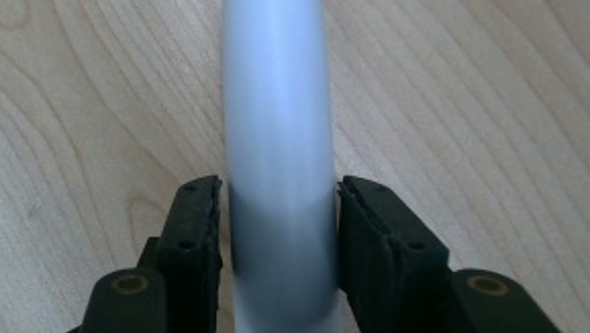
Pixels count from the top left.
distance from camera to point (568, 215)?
~12.5 centimeters

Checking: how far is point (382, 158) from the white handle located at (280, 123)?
~4.1 centimeters

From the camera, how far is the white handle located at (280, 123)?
~8.8 centimeters

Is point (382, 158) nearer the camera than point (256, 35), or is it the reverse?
Point (256, 35)

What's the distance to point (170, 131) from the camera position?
~11.4 centimeters

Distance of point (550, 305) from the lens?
~12.5 centimeters

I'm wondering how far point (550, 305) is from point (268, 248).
~8.4 centimeters

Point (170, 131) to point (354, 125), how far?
~4.8 centimeters

